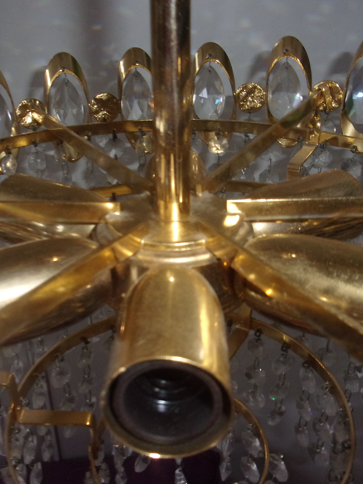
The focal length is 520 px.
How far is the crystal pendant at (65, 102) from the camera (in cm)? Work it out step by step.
Endpoints: (67, 73), (67, 125)
Physical span ≈ 4.8 cm
Span in pixels = 125 − 73 = 52 px
Depth = focal length × physical span ÷ span in pixels = 520 × 4.8 ÷ 52 = 48.0 cm
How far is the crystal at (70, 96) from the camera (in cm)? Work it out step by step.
Endpoints: (68, 73), (68, 125)
Physical span ≈ 4.7 cm
Span in pixels = 125 − 73 = 52 px
Depth = focal length × physical span ÷ span in pixels = 520 × 4.7 ÷ 52 = 47.0 cm
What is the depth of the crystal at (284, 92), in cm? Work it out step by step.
Endpoints: (284, 57), (284, 116)
Physical span ≈ 3.8 cm
Span in pixels = 116 − 57 = 59 px
Depth = focal length × physical span ÷ span in pixels = 520 × 3.8 ÷ 59 = 33.5 cm
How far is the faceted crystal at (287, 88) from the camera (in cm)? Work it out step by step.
Endpoints: (284, 57), (283, 116)
Physical span ≈ 3.8 cm
Span in pixels = √((284 − 283)² + (116 − 57)²) = 59 px
Depth = focal length × physical span ÷ span in pixels = 520 × 3.8 ÷ 59 = 33.5 cm
